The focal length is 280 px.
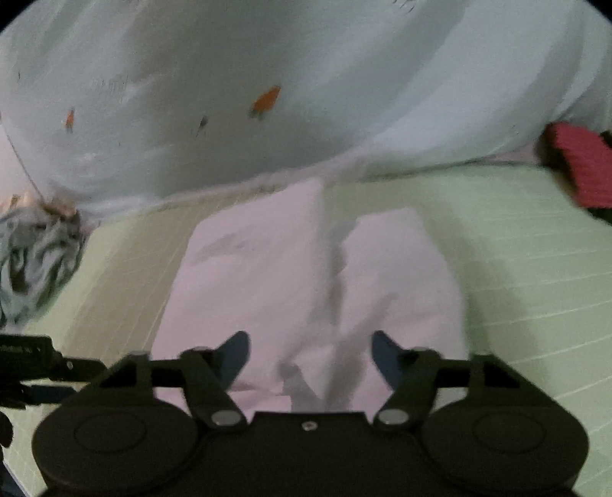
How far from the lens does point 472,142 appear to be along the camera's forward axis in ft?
1.377

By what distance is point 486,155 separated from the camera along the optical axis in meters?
0.447

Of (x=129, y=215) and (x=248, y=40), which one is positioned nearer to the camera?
(x=248, y=40)

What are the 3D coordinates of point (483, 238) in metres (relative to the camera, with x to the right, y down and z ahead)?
(0.233, -0.036, 0.333)

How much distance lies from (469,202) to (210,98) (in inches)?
18.17

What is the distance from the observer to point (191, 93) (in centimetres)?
39.1

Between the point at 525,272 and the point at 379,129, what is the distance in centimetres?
32.7

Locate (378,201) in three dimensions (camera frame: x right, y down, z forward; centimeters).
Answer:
(10.8, -10.2, 44.0)

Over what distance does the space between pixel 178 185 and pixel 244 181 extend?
0.156m

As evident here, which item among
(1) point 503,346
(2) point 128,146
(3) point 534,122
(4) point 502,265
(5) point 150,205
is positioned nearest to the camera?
(1) point 503,346

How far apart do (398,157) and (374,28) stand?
23.1 centimetres

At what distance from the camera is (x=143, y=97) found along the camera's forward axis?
39.1cm

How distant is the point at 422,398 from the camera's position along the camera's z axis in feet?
0.198

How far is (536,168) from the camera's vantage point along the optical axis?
0.442 m

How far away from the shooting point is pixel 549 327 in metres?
0.217

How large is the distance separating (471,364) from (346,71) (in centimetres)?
44.2

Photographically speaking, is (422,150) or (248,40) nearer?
(248,40)

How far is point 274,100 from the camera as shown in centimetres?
41.0

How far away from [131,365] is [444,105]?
513 millimetres

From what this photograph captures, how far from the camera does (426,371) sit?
2.97 inches

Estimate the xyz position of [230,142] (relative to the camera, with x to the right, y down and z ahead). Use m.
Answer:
(-0.148, -0.224, 0.471)

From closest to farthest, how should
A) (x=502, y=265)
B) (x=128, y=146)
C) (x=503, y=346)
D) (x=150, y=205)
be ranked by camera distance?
(x=503, y=346)
(x=502, y=265)
(x=128, y=146)
(x=150, y=205)

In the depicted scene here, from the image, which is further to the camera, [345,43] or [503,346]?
[345,43]
